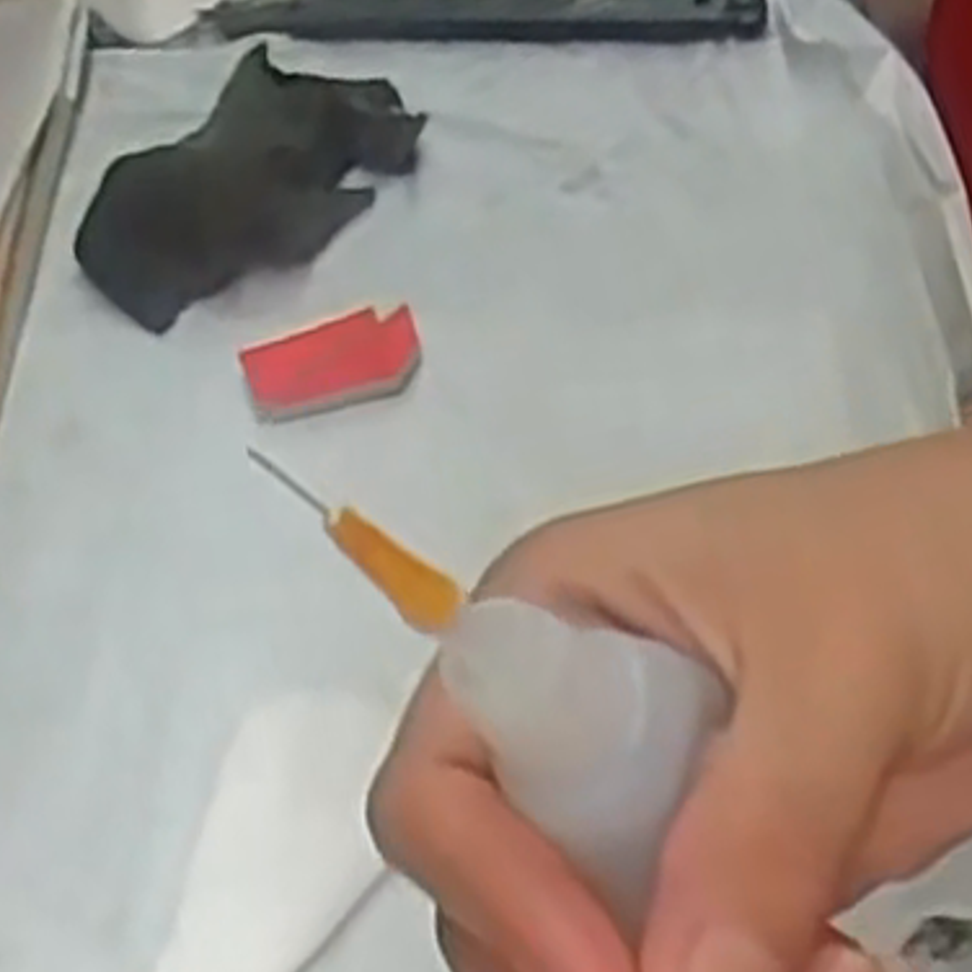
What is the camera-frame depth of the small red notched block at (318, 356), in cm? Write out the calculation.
Edge pixels: (246, 389), (419, 338)
Real size across the line of sight: about 4.1 cm
Size in the image = sqrt((419 - 246)^2 + (389 - 338)^2) = 180 px
Focal length: about 1750 px
Distance = focal length * real size / size in the image = 1750 * 4.1 / 180 = 39.9 cm
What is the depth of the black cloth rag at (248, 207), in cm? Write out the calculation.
Edge pixels: (112, 306), (385, 79)
Real size across the line of sight: about 8.5 cm
Size in the image = sqrt((385 - 112)^2 + (306 - 79)^2) = 355 px
Distance = focal length * real size / size in the image = 1750 * 8.5 / 355 = 41.9 cm
